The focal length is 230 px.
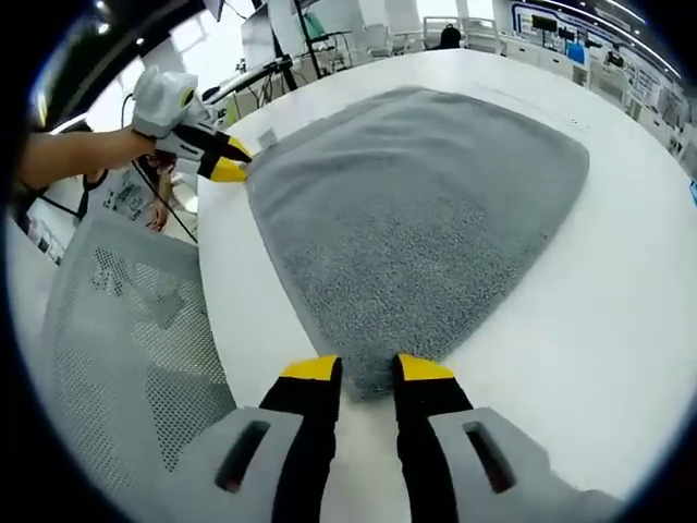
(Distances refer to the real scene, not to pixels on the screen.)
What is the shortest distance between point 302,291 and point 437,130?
0.252 meters

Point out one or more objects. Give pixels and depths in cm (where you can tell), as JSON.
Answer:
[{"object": "grey mesh chair", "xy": [120, 327]}, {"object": "towel", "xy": [414, 207], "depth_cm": 19.2}]

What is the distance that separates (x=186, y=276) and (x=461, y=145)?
1.139 ft

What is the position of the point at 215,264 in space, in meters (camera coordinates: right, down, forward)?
(-0.160, 0.011, 0.220)

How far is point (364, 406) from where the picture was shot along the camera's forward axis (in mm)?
119

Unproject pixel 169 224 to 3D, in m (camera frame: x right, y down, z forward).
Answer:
(-0.650, -0.101, 0.583)

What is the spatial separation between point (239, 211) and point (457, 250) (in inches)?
9.85

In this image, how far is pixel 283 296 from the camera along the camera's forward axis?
176mm

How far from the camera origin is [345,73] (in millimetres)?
573

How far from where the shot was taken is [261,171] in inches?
11.73

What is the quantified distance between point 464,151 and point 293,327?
0.801 ft

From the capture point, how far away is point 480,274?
0.146 meters

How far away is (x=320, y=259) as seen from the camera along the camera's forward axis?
0.186 metres

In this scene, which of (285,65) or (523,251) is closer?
(523,251)

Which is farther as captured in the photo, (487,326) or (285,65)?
(285,65)

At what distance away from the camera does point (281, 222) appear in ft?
0.732

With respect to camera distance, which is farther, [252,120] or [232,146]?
[252,120]

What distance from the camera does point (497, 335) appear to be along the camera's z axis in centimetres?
12.2
